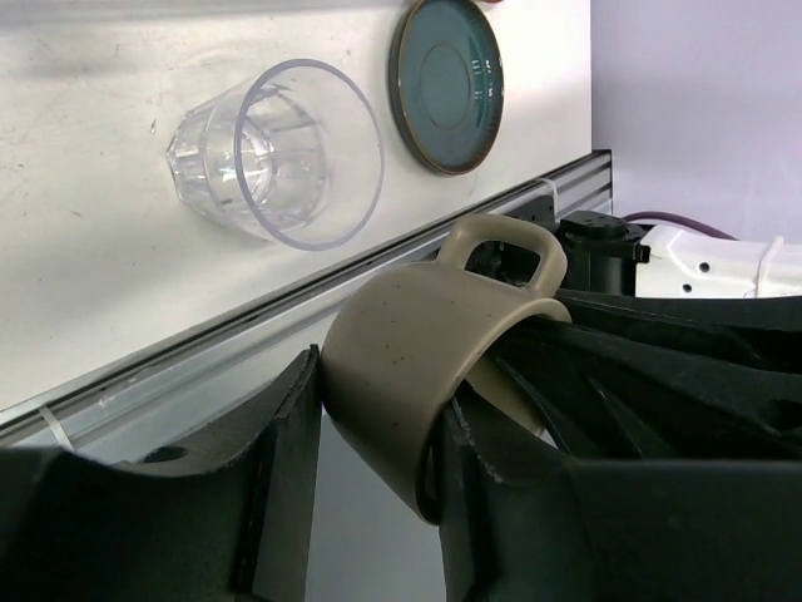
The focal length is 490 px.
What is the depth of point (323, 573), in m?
0.39
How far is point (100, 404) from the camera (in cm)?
25.2
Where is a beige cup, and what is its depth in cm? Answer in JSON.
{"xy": [414, 332], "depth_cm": 11.7}
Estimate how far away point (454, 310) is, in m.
0.12
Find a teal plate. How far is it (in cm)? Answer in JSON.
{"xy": [446, 75], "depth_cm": 40.1}
